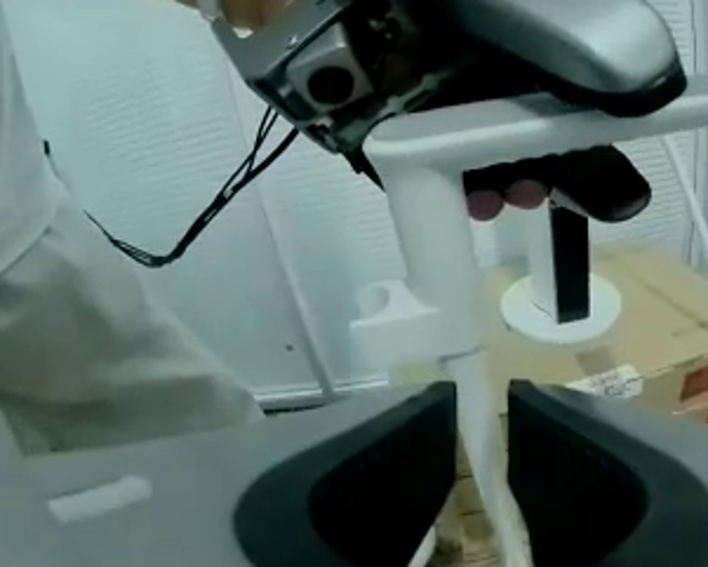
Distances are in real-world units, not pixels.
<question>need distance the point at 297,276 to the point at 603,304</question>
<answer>76.5 centimetres.</answer>
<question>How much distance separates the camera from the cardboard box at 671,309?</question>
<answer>49.9 centimetres.</answer>
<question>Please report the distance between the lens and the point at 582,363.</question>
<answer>50.6 centimetres.</answer>
